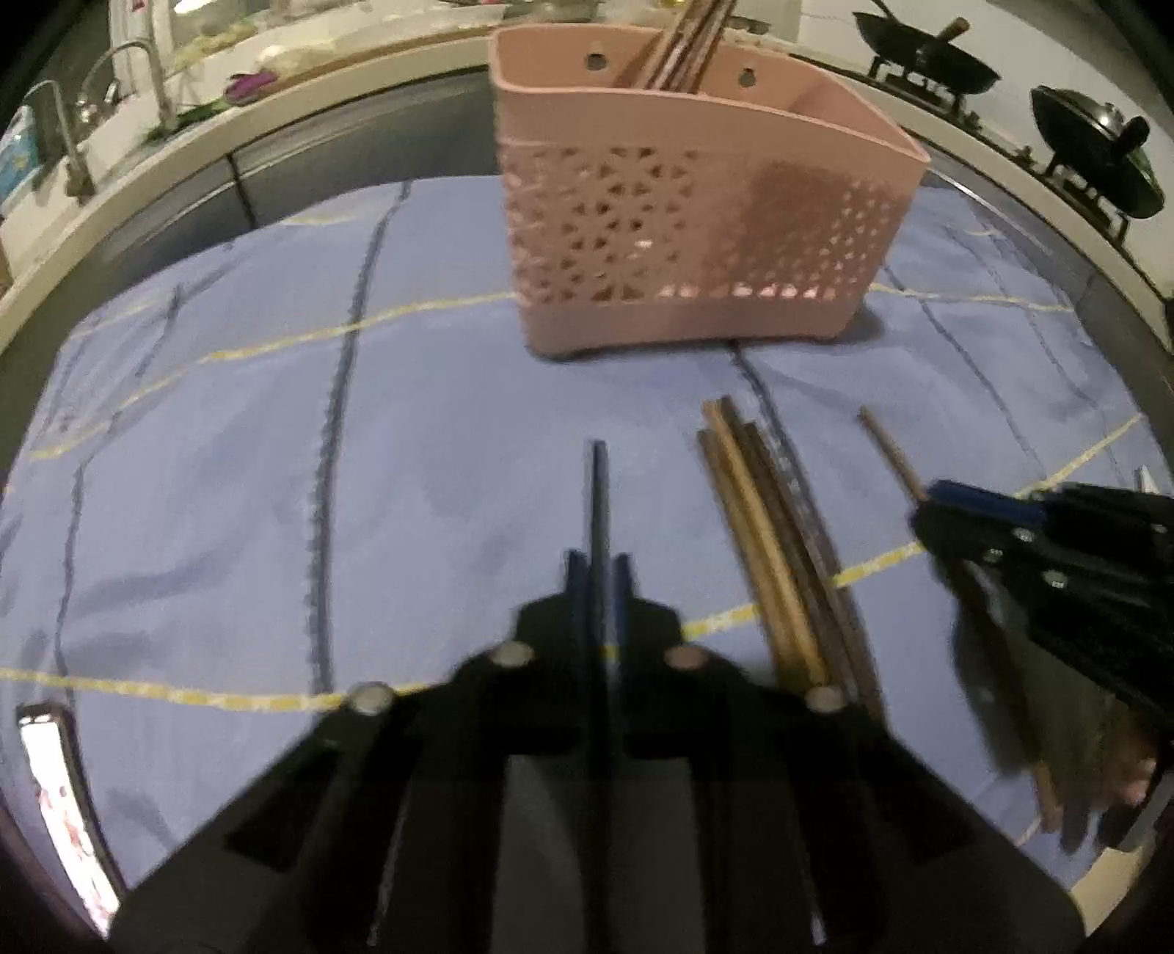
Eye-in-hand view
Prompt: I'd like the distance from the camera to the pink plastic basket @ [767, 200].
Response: 12.4 centimeters

